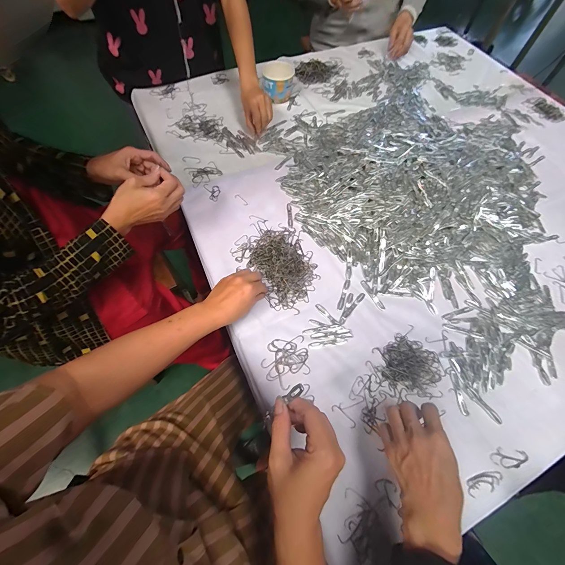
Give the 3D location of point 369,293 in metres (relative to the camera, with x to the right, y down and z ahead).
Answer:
(0.171, 0.021, 0.547)

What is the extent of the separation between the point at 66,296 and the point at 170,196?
23.0 centimetres

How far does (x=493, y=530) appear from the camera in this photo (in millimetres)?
1189

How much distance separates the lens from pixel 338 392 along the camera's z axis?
461 millimetres

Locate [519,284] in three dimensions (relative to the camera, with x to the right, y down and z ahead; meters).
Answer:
(0.478, 0.005, 0.564)

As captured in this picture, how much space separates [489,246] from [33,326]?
912 mm

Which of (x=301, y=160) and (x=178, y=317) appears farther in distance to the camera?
(x=301, y=160)

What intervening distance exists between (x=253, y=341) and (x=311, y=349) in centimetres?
10.5

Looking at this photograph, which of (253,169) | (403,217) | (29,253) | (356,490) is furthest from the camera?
(253,169)

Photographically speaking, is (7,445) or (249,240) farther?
(249,240)

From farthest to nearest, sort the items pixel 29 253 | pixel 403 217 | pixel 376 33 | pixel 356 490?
pixel 376 33 → pixel 403 217 → pixel 29 253 → pixel 356 490

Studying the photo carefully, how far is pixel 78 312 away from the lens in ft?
1.758

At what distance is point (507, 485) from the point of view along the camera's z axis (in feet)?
1.331

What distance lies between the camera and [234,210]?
0.632m

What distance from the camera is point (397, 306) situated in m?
0.537

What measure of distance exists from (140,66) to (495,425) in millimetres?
1194

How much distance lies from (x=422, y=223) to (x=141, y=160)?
0.566 metres

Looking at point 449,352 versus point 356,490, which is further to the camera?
point 449,352

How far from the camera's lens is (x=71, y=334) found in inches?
21.38

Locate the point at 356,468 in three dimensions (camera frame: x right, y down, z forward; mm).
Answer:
(110, 275, 413)

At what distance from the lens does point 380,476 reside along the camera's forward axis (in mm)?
406

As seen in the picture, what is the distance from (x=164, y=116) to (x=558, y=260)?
1.028 meters

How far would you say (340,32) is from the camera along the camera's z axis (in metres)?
1.040
